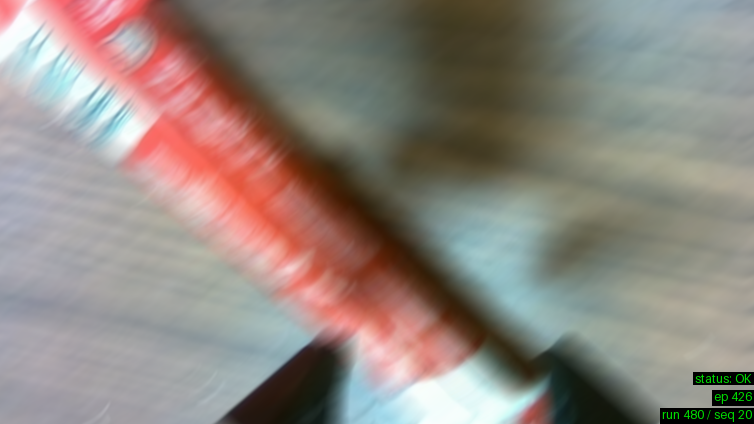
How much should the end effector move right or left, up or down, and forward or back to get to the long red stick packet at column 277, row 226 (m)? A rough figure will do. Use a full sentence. To land the fingertips on the long red stick packet at column 277, row 226, translate the gripper 0.04 m to the left, 0.02 m up and 0.02 m forward.
